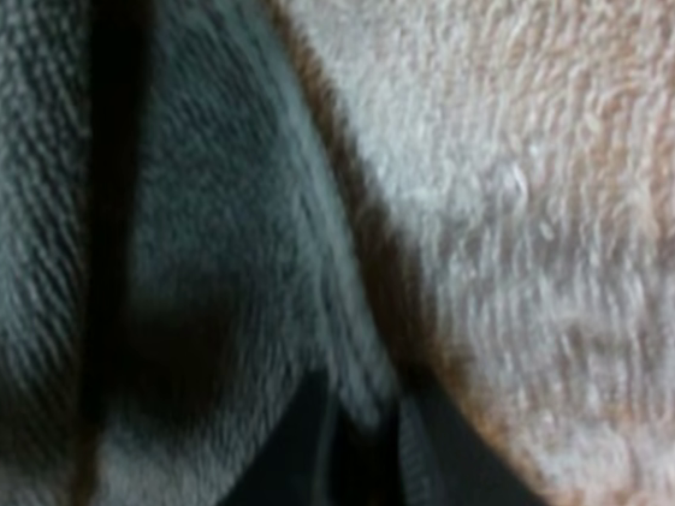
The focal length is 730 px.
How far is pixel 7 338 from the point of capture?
5.18 inches

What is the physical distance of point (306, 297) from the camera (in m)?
0.117

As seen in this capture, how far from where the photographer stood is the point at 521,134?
0.097 m

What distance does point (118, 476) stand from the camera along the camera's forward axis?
14.1cm

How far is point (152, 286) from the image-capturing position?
130mm

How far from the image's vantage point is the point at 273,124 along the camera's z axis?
0.118 meters

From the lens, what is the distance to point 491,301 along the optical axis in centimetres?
10.4

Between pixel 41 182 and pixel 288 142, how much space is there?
0.043 metres

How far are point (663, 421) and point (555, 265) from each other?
0.027 meters

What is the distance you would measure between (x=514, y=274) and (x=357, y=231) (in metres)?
0.025

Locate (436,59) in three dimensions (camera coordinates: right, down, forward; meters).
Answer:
(0.013, -0.026, 0.098)

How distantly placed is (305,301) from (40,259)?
1.88 inches

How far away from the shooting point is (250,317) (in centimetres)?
12.3

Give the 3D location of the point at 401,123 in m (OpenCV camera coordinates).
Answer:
(0.009, -0.018, 0.102)

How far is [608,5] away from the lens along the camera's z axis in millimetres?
90

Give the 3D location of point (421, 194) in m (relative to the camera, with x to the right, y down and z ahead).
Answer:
(0.012, -0.008, 0.103)

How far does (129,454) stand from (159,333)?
26 millimetres
